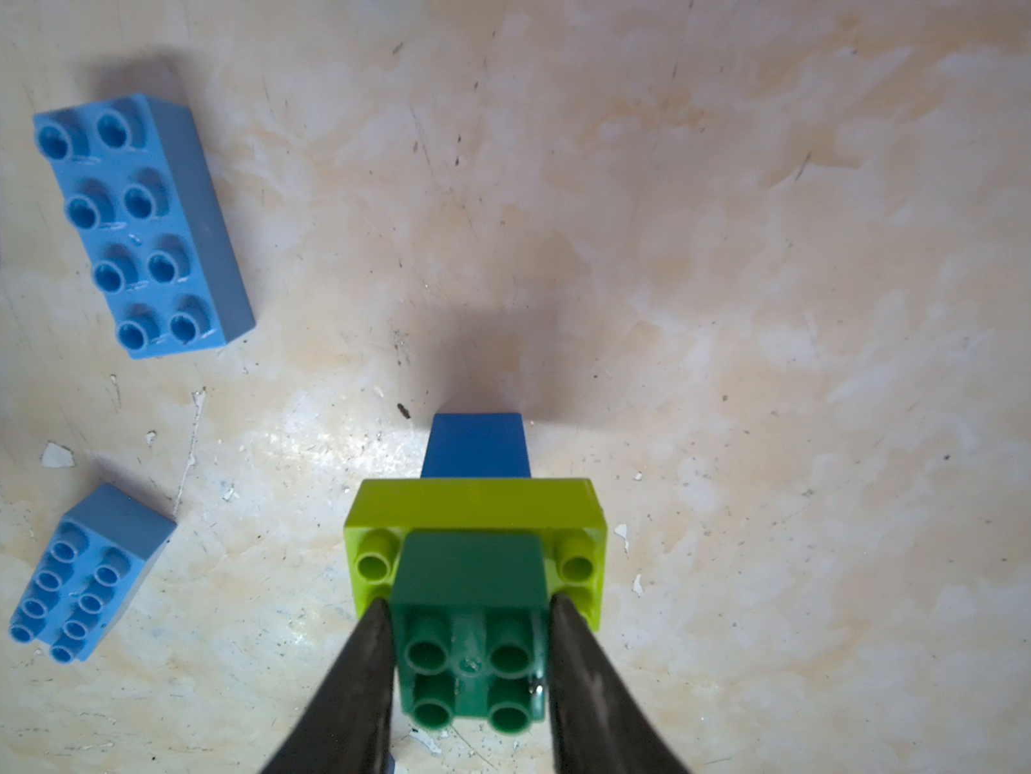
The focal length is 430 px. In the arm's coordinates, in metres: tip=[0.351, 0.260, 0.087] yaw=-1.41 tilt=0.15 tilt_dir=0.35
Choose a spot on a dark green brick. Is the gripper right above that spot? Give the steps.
Dark green brick: at (470, 663)
Where the gripper would land: (471, 622)
Offset right in the picture: about -0.001 m
Offset up in the picture: about 0.003 m
Picture right, in the arm's axes = (cos(yaw), sin(yaw)) = (cos(-1.41), sin(-1.41)) = (0.160, -0.987)
Picture up, in the arm's axes = (-sin(yaw), cos(yaw)) = (0.987, 0.160)
Move = offset right * picture right + offset up * picture up = -0.001 * (0.160, -0.987) + 0.003 * (0.987, 0.160) = (0.003, 0.001) m
New position = tip + move = (0.351, 0.260) + (0.003, 0.001) = (0.354, 0.261) m
Length of the move = sqrt(0.003^2 + 0.001^2) = 0.003 m
Lined up (within 0.02 m)? 0.003 < 0.02, so yes
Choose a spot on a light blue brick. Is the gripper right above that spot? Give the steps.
Light blue brick: at (144, 220)
Where the gripper would land: (471, 622)
Offset right in the picture: about -0.090 m
Offset up in the picture: about 0.077 m
Picture right, in the arm's axes = (cos(yaw), sin(yaw)) = (cos(-1.41), sin(-1.41)) = (0.160, -0.987)
Picture up, in the arm's axes = (-sin(yaw), cos(yaw)) = (0.987, 0.160)
Move = offset right * picture right + offset up * picture up = -0.090 * (0.160, -0.987) + 0.077 * (0.987, 0.160) = (0.062, 0.101) m
New position = tip + move = (0.351, 0.260) + (0.062, 0.101) = (0.413, 0.361) m
Length of the move = sqrt(0.062^2 + 0.101^2) = 0.119 m
Lined up (within 0.02 m)? 0.119 >= 0.02, so no
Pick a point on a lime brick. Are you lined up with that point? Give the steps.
Lime brick: at (467, 502)
Where the gripper would land: (471, 622)
Offset right in the picture: about -0.002 m
Offset up in the picture: about 0.022 m
Picture right, in the arm's axes = (cos(yaw), sin(yaw)) = (cos(-1.41), sin(-1.41)) = (0.160, -0.987)
Picture up, in the arm's axes = (-sin(yaw), cos(yaw)) = (0.987, 0.160)
Move = offset right * picture right + offset up * picture up = -0.002 * (0.160, -0.987) + 0.022 * (0.987, 0.160) = (0.021, 0.005) m
New position = tip + move = (0.351, 0.260) + (0.021, 0.005) = (0.372, 0.265) m
Length of the move = sqrt(0.021^2 + 0.005^2) = 0.022 m
Lined up (within 0.02 m)? 0.022 >= 0.02, so no
